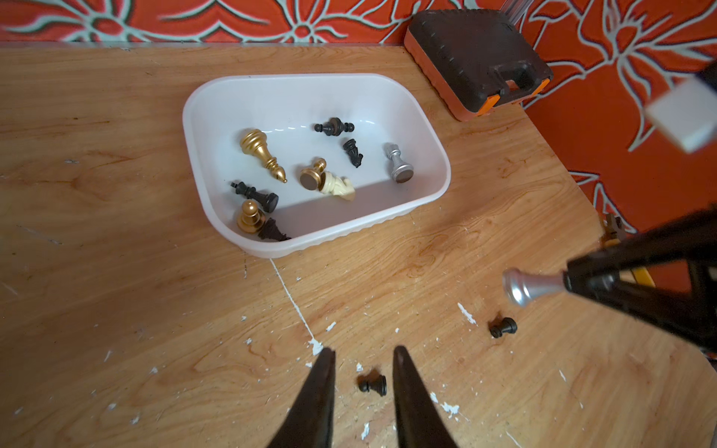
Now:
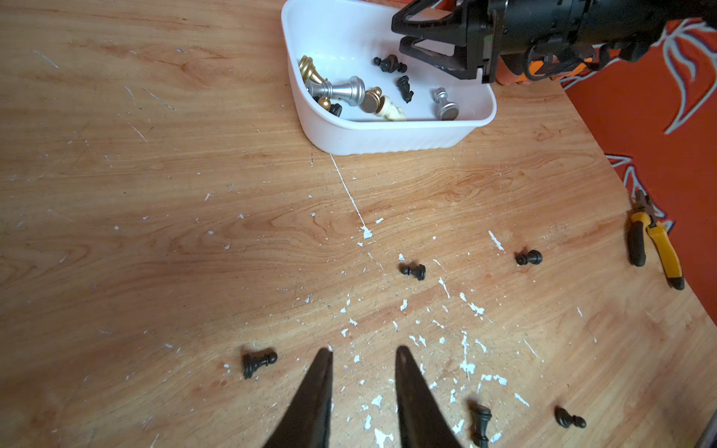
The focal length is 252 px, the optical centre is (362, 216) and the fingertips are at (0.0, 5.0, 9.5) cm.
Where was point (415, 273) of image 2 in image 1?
[376, 388]
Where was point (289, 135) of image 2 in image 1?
[216, 242]
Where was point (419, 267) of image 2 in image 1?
[379, 380]
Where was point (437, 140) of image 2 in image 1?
[391, 216]
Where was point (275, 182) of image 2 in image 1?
[198, 310]
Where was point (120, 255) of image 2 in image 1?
out of view
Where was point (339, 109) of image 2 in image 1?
[273, 201]
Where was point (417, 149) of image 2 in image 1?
[371, 226]
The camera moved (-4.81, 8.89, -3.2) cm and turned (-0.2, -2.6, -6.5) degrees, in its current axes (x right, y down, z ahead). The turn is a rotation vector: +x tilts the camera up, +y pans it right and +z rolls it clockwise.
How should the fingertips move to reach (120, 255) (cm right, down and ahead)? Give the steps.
In image 1: out of view, so can't triangulate
Depth ~ 18.7 cm
Right of the camera ~ -18.1 cm
Down from the camera ~ 2.8 cm
From the fingertips = (right, down, depth) - fingertips = (-18.1, 2.8, 18.7) - (0.0, 5.0, 9.5) = (-18.1, -2.2, 9.2) cm
Between the fingers? no
